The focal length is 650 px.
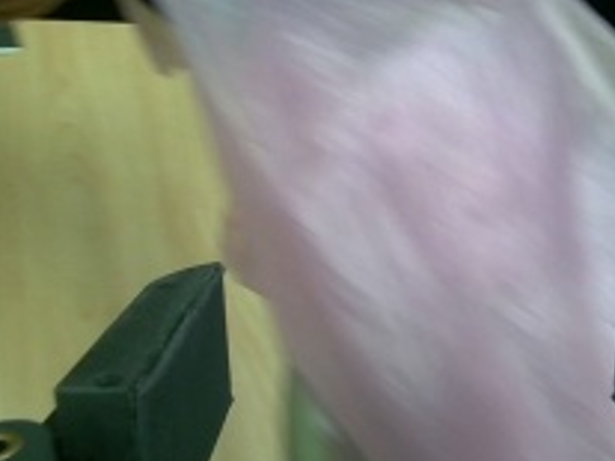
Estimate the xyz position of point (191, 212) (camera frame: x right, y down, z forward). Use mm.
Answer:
(-71, -11, 415)

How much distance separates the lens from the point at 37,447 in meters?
0.066

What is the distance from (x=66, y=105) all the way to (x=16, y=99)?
31 millimetres

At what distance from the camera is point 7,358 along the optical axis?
0.332 m

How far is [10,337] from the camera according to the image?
340 mm

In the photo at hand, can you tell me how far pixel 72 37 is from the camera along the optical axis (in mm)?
504

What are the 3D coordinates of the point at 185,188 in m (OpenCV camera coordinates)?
(-0.077, -0.026, 0.426)

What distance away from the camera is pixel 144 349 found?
7.7 centimetres

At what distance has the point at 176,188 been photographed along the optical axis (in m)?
0.425

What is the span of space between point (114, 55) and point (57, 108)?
0.237ft

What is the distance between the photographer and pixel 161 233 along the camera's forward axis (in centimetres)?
40.0

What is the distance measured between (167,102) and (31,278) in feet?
0.555

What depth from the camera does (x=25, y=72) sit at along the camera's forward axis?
469mm

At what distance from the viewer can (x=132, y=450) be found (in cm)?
6.8

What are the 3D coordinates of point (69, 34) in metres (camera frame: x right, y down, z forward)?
(-0.174, -0.145, 0.505)
